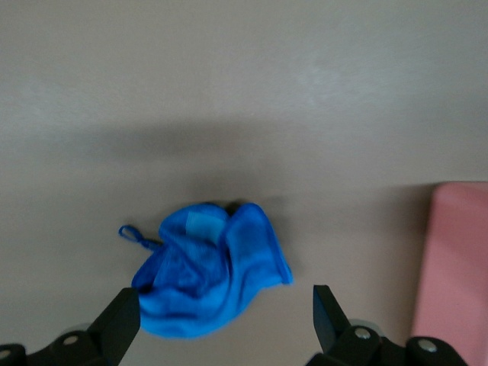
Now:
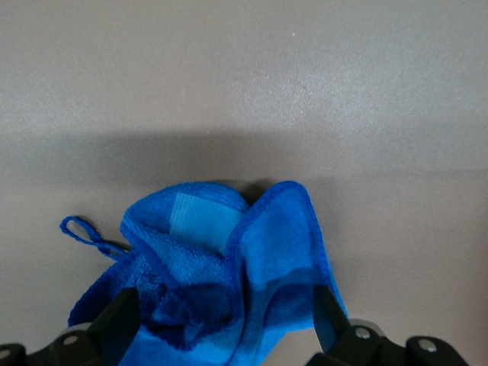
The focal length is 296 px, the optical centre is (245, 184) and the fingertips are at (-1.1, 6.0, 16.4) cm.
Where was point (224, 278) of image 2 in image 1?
[217, 258]
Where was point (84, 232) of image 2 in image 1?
[132, 235]
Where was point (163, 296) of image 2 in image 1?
[183, 270]
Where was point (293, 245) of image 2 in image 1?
[256, 238]
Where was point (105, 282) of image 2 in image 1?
[149, 264]
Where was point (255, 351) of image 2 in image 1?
[238, 300]
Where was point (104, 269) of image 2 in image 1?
[147, 256]
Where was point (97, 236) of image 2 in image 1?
[140, 236]
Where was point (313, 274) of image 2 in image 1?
[270, 254]
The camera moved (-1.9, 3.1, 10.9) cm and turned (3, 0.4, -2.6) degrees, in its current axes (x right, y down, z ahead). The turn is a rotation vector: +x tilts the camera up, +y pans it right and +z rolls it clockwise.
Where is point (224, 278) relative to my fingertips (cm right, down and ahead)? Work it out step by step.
In image 1: (217, 258)
Lens distortion: small
Without the rotation = (217, 258) rotated by (-3, -0.4, 2.6) degrees = (211, 273)
Shift in x = 211 - 224 = -13 px
Pixels from centre = 211 - 245 = -34 px
Depth = (focal length × move right - pixels from centre × move ahead) / shift = (296 × (-1.9) - (-34) × 10.9) / (-13) = (-562.4 - (-370.6)) / (-13) = -191.8 / (-13) = 14.8 cm
Right of the camera = (x - centre x) × depth / focal length = (224 - 245) × 14.8 / 296 = -1.1 cm
Down from the camera = (y - centre y) × depth / focal length = (278 - 184) × 14.8 / 296 = 4.7 cm
Offset = (right, down, depth) - fingertips = (-1.1, 4.7, 14.8) - (-1.1, 6.0, 16.4) = (0.0, -1.3, -1.6) cm
Would closing now pinch that exact spot? maybe
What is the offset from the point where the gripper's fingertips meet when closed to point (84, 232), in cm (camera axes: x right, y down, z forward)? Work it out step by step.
In image 1: (132, 235)
Lens distortion: small
Without the rotation = (132, 235) rotated by (-3, -0.4, 2.6) degrees = (126, 246)
Shift in x = 126 - 84 = 42 px
Pixels from centre = 126 - 245 = -119 px
Depth = (focal length × move right - pixels from centre × move ahead) / shift = (296 × (-1.9) - (-119) × 10.9) / 42 = (-562.4 - (-1297.1)) / 42 = 734.7 / 42 = 17.5 cm
Right of the camera = (x - centre x) × depth / focal length = (84 - 245) × 17.5 / 296 = -9.5 cm
Down from the camera = (y - centre y) × depth / focal length = (232 - 184) × 17.5 / 296 = 2.8 cm
Offset = (right, down, depth) - fingertips = (-9.5, 2.8, 17.5) - (-1.1, 6.0, 16.4) = (-8.4, -3.2, 1.1) cm
Would closing now pinch that exact spot? no
